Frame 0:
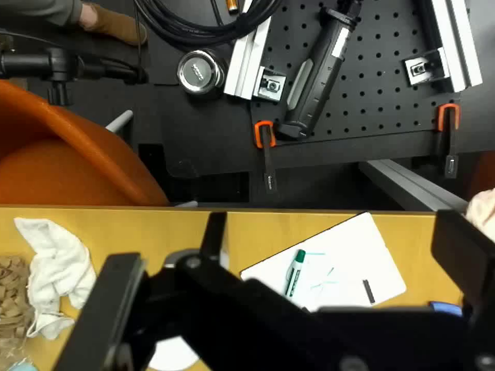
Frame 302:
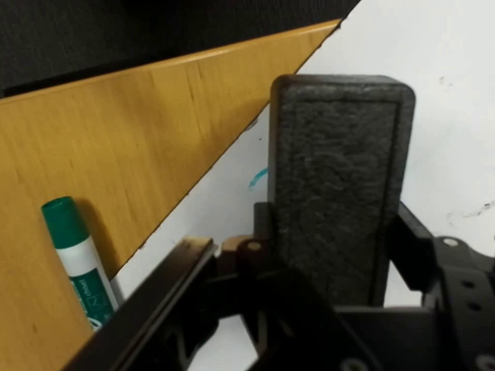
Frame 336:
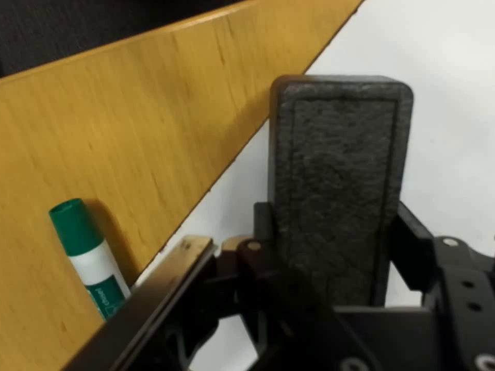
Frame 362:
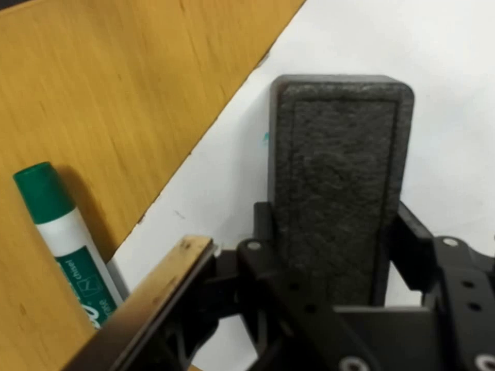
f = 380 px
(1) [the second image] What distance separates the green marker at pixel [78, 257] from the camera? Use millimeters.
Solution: Maybe 203 mm.
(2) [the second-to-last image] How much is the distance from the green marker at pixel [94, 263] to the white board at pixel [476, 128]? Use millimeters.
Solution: That's roughly 189 mm.
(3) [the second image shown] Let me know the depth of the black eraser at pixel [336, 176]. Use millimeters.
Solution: 144 mm or so.
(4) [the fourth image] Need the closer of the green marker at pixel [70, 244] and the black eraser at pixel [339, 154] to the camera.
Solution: It looks like the black eraser is nearer.
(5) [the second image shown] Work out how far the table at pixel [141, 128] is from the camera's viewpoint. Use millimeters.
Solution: Somewhere near 203 mm.
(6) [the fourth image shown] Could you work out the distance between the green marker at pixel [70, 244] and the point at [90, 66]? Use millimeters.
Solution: About 78 mm, straight-line.
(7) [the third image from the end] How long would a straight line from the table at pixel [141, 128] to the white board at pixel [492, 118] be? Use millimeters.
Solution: About 184 mm apart.
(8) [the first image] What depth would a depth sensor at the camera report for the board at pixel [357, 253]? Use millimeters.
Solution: 776 mm from the camera.
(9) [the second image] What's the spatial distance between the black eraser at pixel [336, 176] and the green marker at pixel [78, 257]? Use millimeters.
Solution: Straight line: 142 mm.
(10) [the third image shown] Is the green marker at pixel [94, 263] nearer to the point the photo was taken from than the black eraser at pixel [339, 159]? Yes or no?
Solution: No
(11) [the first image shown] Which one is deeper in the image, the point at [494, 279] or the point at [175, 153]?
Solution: The more distant is the point at [175, 153].
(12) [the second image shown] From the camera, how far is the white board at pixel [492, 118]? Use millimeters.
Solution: Maybe 191 mm.
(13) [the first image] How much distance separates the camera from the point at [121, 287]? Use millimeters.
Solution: Its depth is about 102 mm.
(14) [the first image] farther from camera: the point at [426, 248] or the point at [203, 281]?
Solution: Farther: the point at [426, 248]
